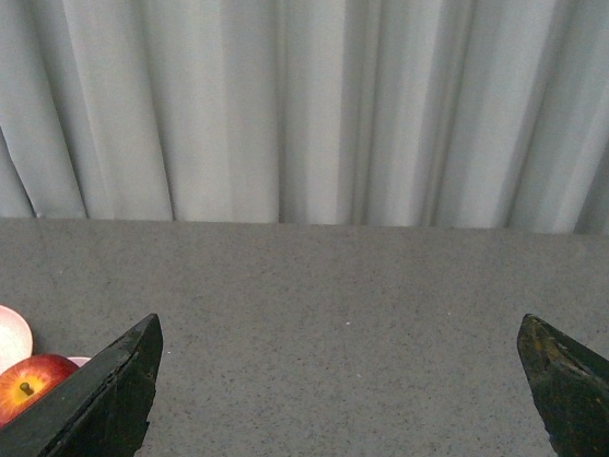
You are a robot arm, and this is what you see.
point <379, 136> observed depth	663 mm.
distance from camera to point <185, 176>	666 mm.
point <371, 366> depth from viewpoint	449 mm.
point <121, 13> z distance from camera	529 mm.
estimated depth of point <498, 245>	652 mm.
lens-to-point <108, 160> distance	630 mm.
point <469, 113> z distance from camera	645 mm.
